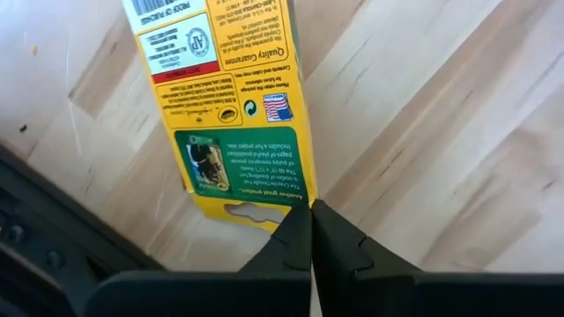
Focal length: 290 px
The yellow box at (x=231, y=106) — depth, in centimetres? 11 centimetres
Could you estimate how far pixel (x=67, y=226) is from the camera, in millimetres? 141 millimetres
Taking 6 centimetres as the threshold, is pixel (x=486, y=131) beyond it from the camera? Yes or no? Yes
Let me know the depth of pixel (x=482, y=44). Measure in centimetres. 13 centimetres
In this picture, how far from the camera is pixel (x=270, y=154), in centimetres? 11 centimetres
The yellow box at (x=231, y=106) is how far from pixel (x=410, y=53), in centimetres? 9 centimetres
